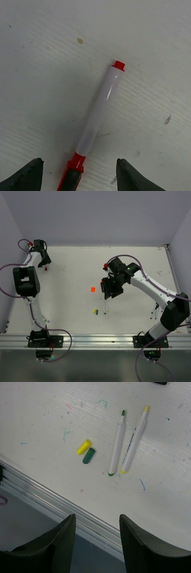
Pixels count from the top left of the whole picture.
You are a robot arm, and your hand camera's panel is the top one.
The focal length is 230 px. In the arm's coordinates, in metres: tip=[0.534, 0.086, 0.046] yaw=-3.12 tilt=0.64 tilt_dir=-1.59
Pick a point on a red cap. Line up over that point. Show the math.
Red cap: at (70, 181)
Where the gripper would land: (83, 149)
Gap right in the image ~ -0.010 m
Gap up in the image ~ -0.026 m
Image right, in the arm's axes = (cos(yaw), sin(yaw)) = (cos(-3.12), sin(-3.12)) = (-1.000, -0.022)
Image up, in the arm's axes = (-sin(yaw), cos(yaw)) = (0.022, -1.000)
Move = gap right * image right + gap up * image up = -0.010 * (-1.000, -0.022) + (-0.026) * (0.022, -1.000) = (0.009, 0.026) m
New position = tip + move = (0.534, 0.086) + (0.009, 0.026) = (0.543, 0.112) m
Distance to move = sqrt(0.009**2 + 0.026**2) = 0.028 m
Lined up before moving (within 0.02 m)? 0.028 >= 0.02, so no
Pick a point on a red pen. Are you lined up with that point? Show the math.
Red pen: at (97, 111)
Where the gripper would land: (83, 149)
Gap right in the image ~ 0.011 m
Gap up in the image ~ 0.029 m
Image right, in the arm's axes = (cos(yaw), sin(yaw)) = (cos(-3.12), sin(-3.12)) = (-1.000, -0.022)
Image up, in the arm's axes = (-sin(yaw), cos(yaw)) = (0.022, -1.000)
Move = gap right * image right + gap up * image up = 0.011 * (-1.000, -0.022) + 0.029 * (0.022, -1.000) = (-0.010, -0.029) m
New position = tip + move = (0.534, 0.086) + (-0.010, -0.029) = (0.524, 0.057) m
Distance to move = sqrt((-0.010)**2 + (-0.029)**2) = 0.031 m
Lined up (within 0.02 m)? 0.031 >= 0.02, so no
